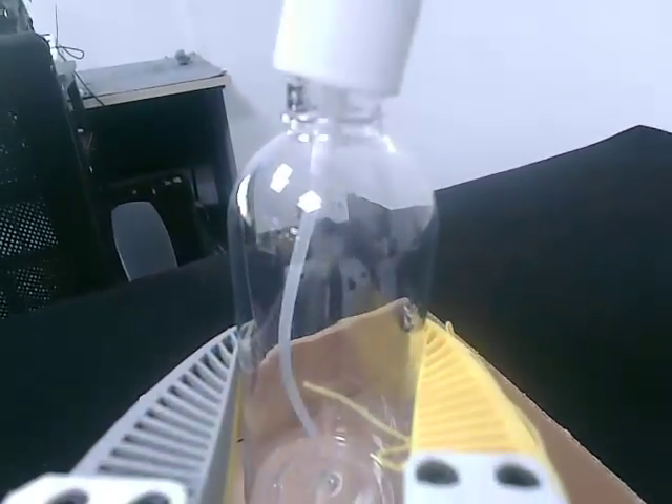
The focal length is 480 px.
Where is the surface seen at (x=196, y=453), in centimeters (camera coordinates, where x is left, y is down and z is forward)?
(2.2, 3.6, 8.3)

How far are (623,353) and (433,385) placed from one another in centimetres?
27.9

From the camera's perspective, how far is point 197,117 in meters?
1.80

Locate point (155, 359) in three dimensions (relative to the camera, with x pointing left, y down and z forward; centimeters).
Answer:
(11.8, 8.0, 33.7)

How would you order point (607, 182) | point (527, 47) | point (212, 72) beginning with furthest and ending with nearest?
point (212, 72) → point (527, 47) → point (607, 182)

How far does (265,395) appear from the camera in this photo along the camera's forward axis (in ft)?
0.34

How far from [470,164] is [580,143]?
221mm

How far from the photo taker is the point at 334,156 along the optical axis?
90mm

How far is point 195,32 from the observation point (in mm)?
1894

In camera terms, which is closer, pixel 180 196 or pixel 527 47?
pixel 527 47

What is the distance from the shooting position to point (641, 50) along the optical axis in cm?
64.8

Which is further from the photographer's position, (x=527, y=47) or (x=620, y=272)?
(x=527, y=47)

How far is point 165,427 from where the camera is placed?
86 millimetres

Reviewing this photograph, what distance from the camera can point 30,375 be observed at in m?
0.33

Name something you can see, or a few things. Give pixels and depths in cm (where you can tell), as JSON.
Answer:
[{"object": "open cardboard box", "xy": [551, 446], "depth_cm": 8.2}, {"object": "clear bottle", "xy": [336, 242]}]

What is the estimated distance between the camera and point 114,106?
1.72 metres

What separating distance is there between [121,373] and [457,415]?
0.29 meters
